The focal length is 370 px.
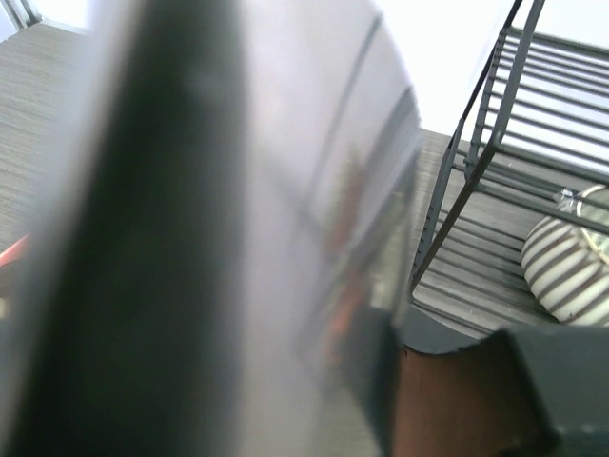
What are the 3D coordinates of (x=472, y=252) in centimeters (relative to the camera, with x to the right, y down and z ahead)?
(14.6, 2.2, 32.4)

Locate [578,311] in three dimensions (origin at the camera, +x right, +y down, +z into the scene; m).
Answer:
(0.179, 0.055, 0.242)

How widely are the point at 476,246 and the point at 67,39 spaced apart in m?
0.584

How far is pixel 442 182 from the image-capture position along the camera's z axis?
36.9 cm

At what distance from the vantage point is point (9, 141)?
0.381 meters

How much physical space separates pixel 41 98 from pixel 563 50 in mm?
556

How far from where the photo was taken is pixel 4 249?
0.997 ft

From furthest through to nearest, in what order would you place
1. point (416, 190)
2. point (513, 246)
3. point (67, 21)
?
point (67, 21)
point (416, 190)
point (513, 246)

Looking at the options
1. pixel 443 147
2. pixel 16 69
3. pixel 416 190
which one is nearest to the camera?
pixel 416 190

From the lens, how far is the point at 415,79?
423mm

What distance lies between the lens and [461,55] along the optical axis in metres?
0.388

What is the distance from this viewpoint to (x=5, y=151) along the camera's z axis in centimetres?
37.1

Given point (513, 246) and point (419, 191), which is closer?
point (513, 246)

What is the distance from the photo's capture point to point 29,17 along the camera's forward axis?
554 millimetres

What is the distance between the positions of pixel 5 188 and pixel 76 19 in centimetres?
33.8

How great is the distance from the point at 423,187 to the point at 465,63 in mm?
143

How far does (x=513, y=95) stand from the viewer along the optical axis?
17.3 cm

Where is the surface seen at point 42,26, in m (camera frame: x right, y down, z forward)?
(-0.380, -0.291, 0.532)

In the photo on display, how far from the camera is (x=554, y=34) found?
348mm

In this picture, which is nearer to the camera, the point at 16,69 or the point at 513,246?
the point at 513,246

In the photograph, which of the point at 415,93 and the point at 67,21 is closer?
the point at 415,93

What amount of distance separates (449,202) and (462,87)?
14.5 centimetres

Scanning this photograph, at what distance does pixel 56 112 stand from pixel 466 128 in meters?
0.460
